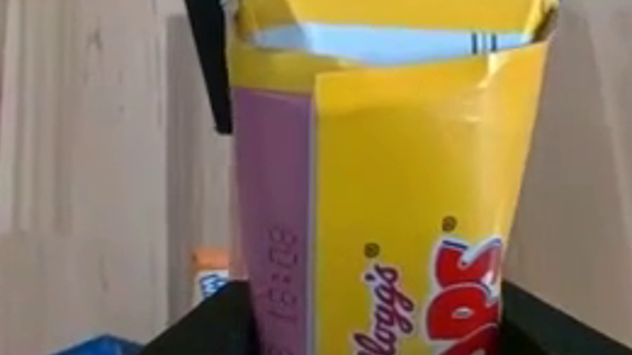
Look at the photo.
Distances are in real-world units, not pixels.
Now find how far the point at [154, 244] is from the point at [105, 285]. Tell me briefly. ~3.1 centimetres
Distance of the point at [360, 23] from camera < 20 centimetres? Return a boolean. true
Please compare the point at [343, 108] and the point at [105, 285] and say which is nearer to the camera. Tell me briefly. The point at [343, 108] is closer to the camera.
